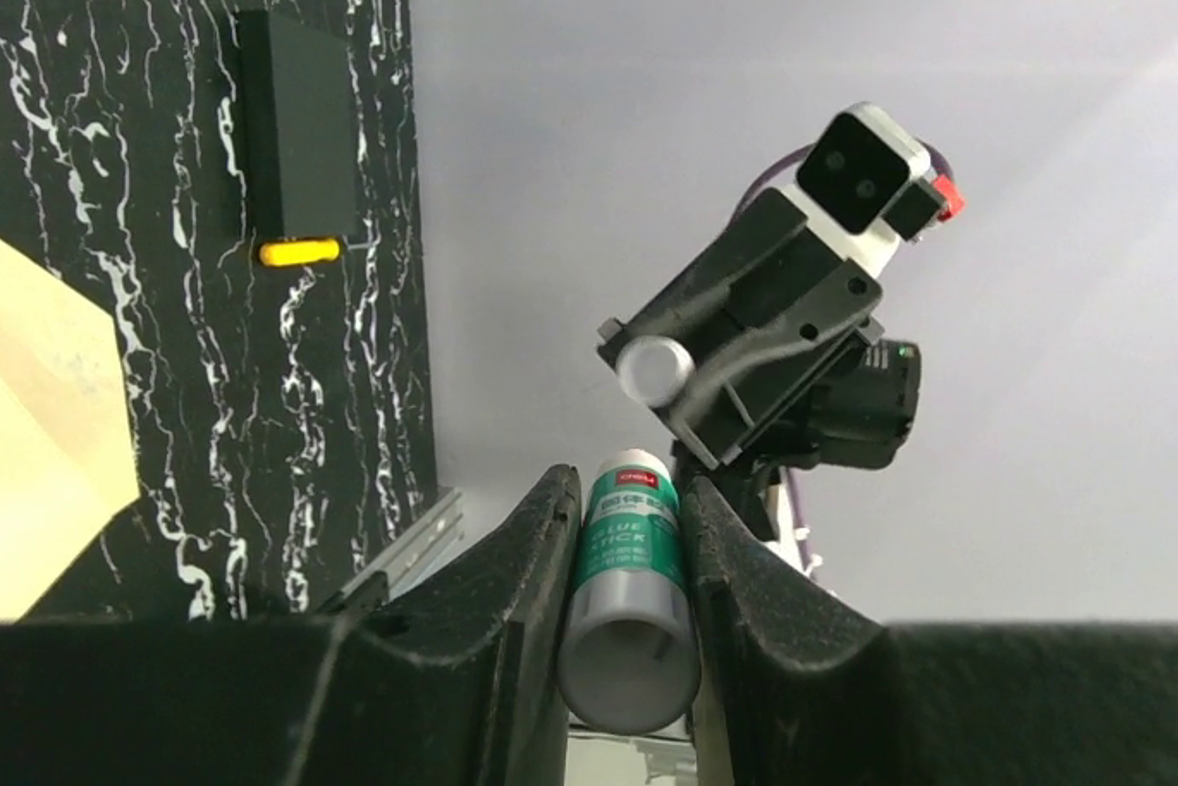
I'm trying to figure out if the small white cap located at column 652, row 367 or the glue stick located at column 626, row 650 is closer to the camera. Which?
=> The glue stick
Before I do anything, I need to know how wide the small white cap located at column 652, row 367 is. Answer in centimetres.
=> 2 centimeters
